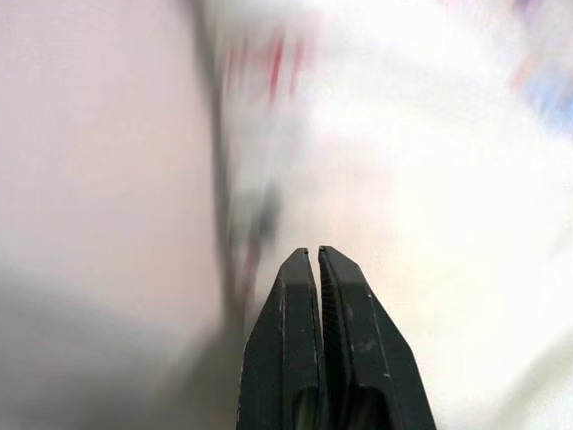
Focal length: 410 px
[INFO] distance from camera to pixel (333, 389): 75 mm.
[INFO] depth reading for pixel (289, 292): 85 mm.
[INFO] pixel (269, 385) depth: 67 mm.
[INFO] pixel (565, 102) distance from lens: 200 mm.
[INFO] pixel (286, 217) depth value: 135 mm.
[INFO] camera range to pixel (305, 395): 67 mm.
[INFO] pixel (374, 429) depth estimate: 68 mm.
